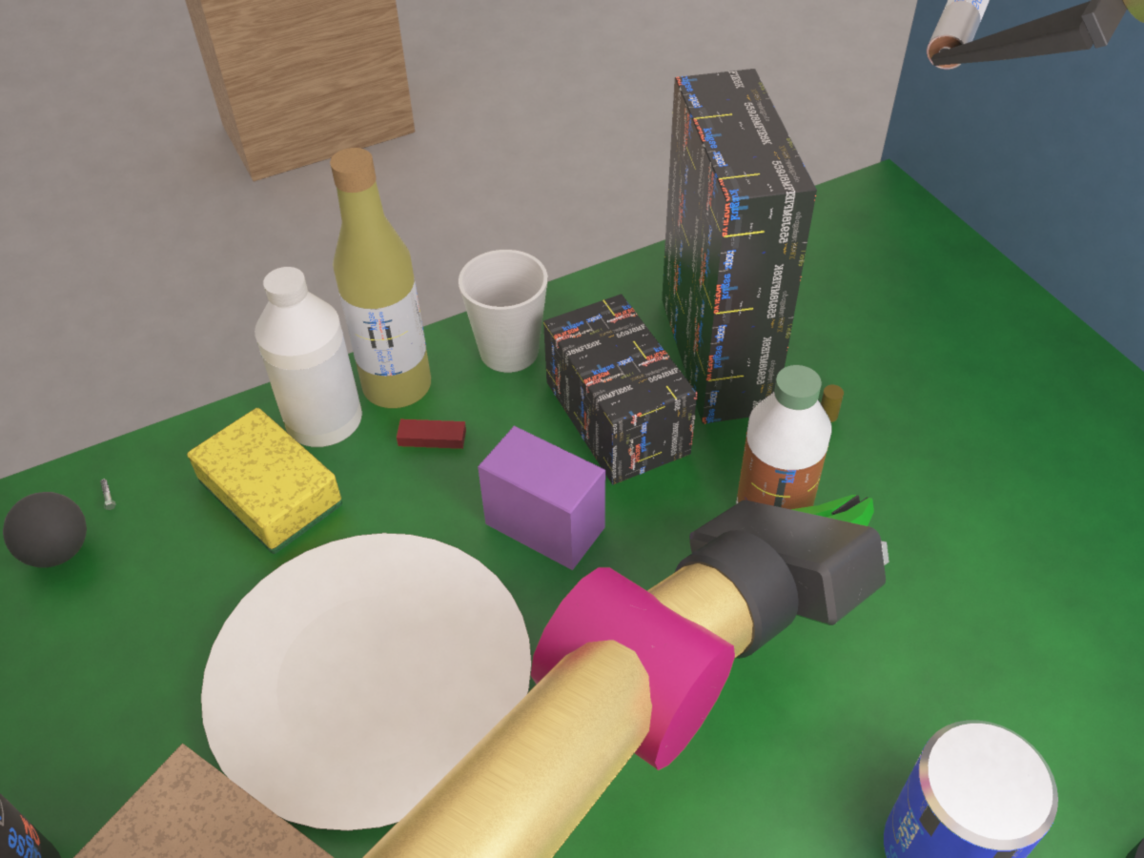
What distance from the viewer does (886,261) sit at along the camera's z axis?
1.050 m

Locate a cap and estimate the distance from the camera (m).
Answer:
[832,401], 0.901 m

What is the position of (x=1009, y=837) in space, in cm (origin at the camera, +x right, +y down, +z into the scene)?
(23.2, 21.6, 58.5)

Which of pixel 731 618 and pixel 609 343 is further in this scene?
pixel 609 343

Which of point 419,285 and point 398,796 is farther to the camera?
point 419,285

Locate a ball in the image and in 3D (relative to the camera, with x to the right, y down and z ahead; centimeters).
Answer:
(44, 529), at (-38.4, 7.3, 80.3)

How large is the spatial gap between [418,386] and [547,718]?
0.454m

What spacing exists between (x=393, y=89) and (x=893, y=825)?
1875 mm

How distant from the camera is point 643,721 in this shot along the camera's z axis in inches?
22.63

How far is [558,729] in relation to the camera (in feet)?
1.736

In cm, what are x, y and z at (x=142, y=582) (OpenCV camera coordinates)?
(-32.3, 11.5, 83.1)

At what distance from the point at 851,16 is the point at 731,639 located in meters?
2.285

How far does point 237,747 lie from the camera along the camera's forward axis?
2.393 feet

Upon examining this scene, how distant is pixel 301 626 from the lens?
79.8 centimetres

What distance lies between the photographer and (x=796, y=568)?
665 mm

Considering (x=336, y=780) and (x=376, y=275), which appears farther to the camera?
(x=376, y=275)

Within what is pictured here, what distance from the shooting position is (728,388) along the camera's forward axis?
2.929 ft

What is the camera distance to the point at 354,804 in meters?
0.704

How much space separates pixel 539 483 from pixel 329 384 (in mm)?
198
